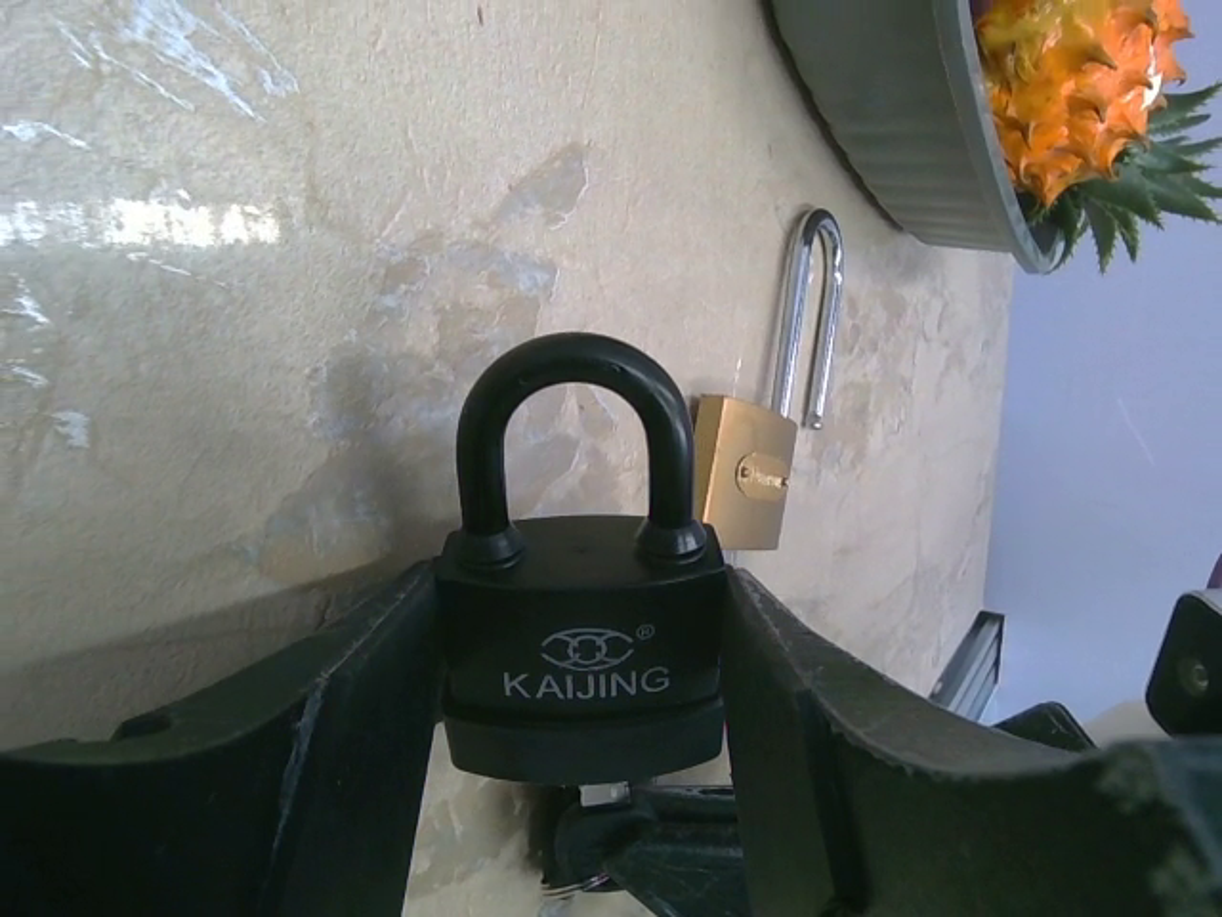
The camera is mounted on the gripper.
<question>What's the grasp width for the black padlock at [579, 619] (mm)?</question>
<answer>52 mm</answer>
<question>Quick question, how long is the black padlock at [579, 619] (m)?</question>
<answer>0.080 m</answer>
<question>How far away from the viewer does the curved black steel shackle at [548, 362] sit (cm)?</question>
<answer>11.8 cm</answer>
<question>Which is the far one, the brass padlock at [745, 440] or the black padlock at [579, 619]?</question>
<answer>the brass padlock</answer>
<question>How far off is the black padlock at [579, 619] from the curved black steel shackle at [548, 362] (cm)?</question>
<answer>4.3 cm</answer>
